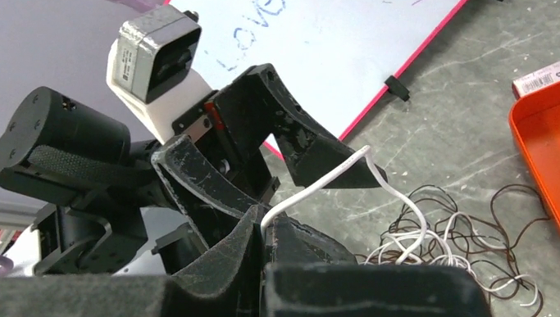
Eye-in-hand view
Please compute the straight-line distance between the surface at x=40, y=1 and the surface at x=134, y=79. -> Estimated: 0.348m.
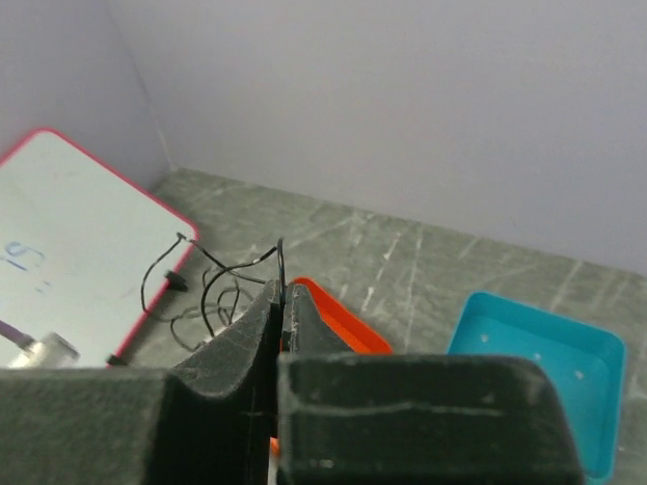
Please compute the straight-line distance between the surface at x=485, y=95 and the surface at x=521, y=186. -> Estimated: 0.150m.
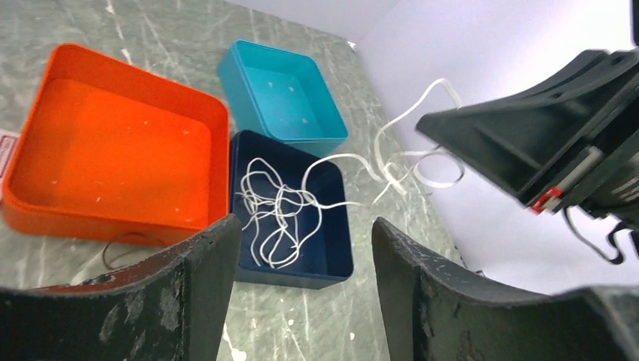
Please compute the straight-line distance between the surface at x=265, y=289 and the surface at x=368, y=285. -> Estimated: 0.195m.
